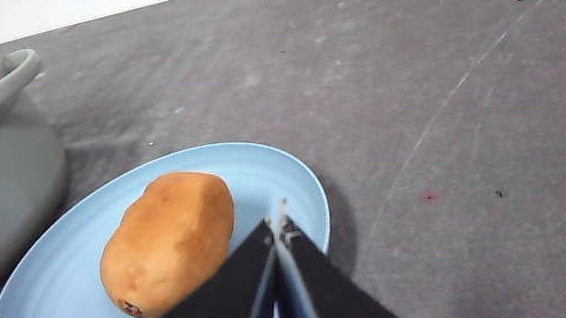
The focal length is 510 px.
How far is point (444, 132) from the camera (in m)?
0.346
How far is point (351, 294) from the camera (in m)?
0.091
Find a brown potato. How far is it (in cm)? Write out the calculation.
Position in the image: (168, 246)
Opposite edges: (115, 303), (222, 182)
Size in the image = √((222 − 115)² + (303 − 182)²) = 162 px
Physical size ≈ 8.4 cm
Distance from the camera = focal length × physical size ÷ size in the image = 510 × 8.4 ÷ 162 = 26.4 cm
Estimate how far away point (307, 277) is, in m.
0.096
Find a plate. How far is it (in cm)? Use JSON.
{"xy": [54, 292], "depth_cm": 31.6}
